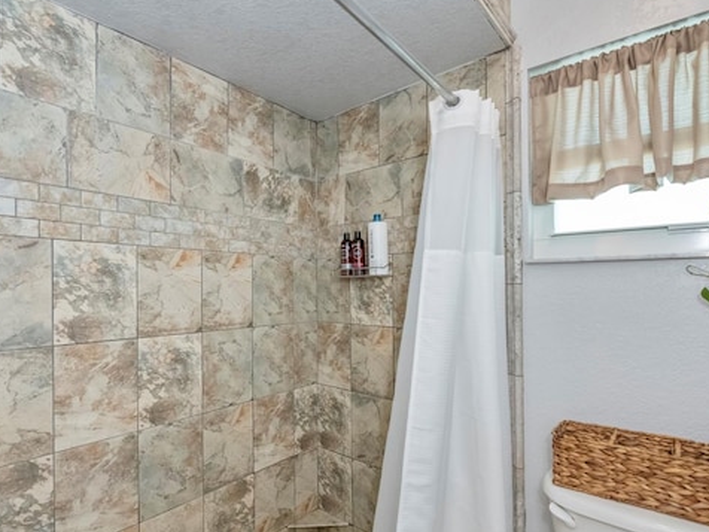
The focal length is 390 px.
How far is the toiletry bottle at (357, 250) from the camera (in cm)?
159.7
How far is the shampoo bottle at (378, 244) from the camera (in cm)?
153.3
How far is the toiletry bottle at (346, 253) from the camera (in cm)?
161.2
